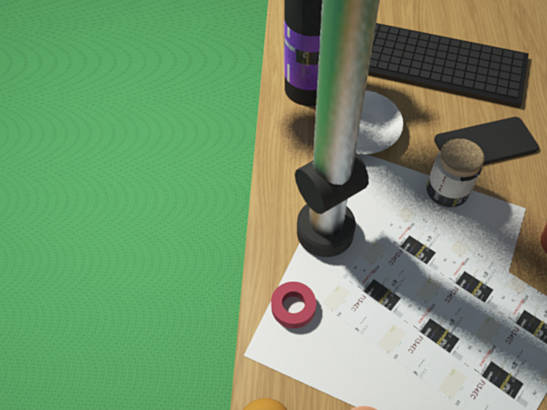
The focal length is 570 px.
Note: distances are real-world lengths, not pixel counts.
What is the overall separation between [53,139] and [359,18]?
6.314 ft

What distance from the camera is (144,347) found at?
1733 millimetres

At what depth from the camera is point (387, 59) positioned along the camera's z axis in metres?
1.031

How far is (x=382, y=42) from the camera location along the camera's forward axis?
1.054 meters

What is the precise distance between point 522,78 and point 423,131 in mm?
214

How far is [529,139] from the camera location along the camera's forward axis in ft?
3.073

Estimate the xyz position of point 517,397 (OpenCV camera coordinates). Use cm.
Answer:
(31.1, 24.5, 72.2)

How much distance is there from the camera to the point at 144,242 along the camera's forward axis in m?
1.931

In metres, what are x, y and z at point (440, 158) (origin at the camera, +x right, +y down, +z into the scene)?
(0.240, -0.067, 0.818)

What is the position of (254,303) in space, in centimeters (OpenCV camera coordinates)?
(-2.6, 14.0, 79.9)

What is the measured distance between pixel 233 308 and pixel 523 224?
1104 mm

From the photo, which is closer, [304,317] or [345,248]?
[304,317]

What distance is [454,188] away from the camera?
2.719 feet

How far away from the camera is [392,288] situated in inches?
31.74

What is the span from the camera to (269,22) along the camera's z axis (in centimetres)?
111.7

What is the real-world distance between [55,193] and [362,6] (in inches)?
70.46

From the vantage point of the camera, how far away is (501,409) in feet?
2.343

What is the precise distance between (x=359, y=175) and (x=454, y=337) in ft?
0.854

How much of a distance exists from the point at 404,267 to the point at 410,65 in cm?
40.1
